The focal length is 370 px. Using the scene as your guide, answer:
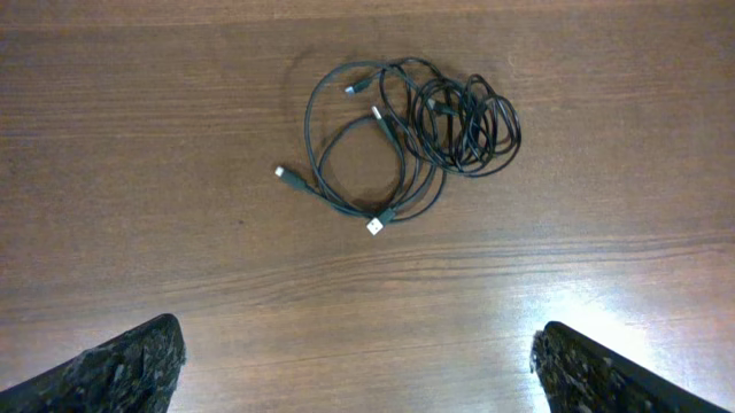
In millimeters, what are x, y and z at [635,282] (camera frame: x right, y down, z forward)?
(295, 84, 407)

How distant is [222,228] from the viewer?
0.362 m

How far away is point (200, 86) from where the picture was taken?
1.161 ft

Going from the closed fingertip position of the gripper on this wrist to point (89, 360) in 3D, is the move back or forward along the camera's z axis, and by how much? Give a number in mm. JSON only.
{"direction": "back", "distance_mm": 28}

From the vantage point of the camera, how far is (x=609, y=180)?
0.399 metres

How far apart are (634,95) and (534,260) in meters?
0.209

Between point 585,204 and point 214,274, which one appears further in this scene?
point 585,204

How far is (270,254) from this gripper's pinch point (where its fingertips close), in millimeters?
289

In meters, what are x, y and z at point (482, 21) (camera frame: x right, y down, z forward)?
(0.116, -0.189, 0.377)

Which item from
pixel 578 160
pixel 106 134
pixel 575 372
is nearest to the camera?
pixel 575 372

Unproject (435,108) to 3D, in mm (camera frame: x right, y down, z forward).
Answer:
(67, -98, 371)

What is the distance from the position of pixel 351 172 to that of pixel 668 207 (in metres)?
0.351

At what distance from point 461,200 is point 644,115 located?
8.84 inches

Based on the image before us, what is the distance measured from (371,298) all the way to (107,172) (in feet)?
0.924

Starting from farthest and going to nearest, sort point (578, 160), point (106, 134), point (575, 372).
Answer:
point (578, 160)
point (106, 134)
point (575, 372)

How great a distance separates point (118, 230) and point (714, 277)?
2.084 feet

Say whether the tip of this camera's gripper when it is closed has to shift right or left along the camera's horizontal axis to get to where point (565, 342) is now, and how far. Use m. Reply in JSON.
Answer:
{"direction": "right", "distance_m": 0.046}

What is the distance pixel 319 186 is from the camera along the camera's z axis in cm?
36.3

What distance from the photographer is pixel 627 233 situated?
40.4 centimetres

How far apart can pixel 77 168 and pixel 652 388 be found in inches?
17.10

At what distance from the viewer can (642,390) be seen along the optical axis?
0.063 meters

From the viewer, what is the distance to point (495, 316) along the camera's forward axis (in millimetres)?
394

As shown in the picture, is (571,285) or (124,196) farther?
(571,285)

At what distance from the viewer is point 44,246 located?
34.7 centimetres

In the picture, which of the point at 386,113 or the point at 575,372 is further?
the point at 386,113

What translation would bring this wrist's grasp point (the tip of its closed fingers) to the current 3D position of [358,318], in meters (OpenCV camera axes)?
(-0.009, 0.080, 0.284)

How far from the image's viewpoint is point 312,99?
36.3cm
